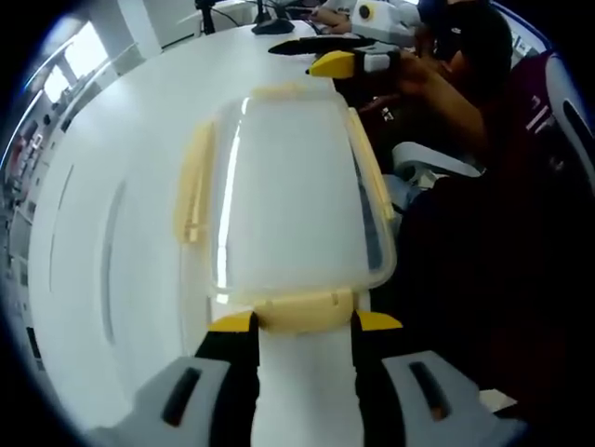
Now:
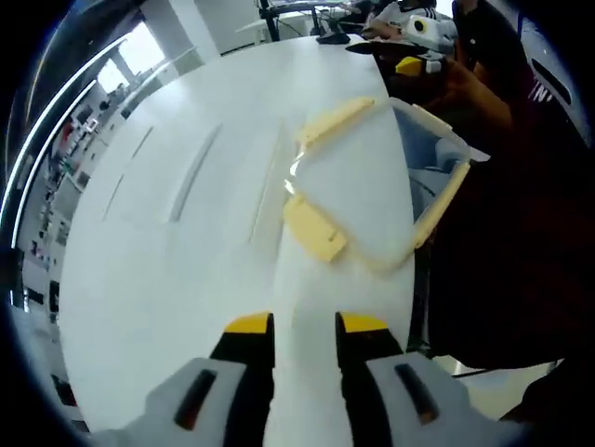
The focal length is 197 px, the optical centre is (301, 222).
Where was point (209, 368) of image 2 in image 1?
on the gripper
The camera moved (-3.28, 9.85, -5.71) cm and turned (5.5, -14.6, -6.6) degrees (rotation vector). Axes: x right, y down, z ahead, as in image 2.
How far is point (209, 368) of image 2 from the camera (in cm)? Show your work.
Match in image 1: it moves with the camera, so can't triangulate
Estimated depth ≈ 5.4 cm
